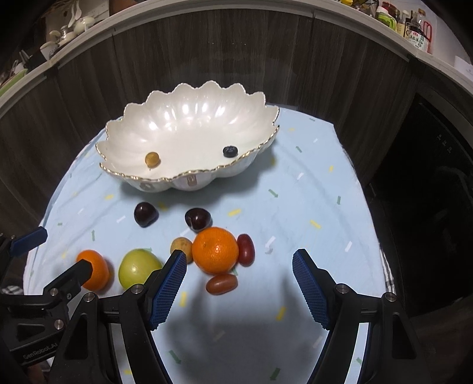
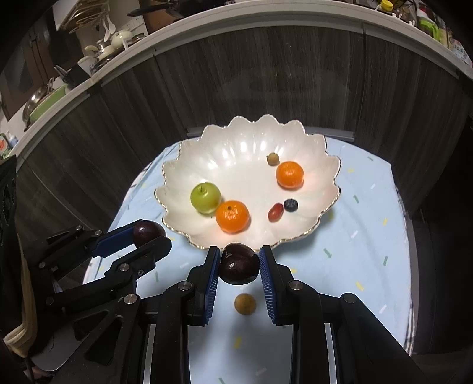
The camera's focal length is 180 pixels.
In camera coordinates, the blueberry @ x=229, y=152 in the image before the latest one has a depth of 10.2 inches.
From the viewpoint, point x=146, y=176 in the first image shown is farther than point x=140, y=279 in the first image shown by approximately 4.3 inches.
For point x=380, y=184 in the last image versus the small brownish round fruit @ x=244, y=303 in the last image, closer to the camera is the small brownish round fruit @ x=244, y=303 in the last image.
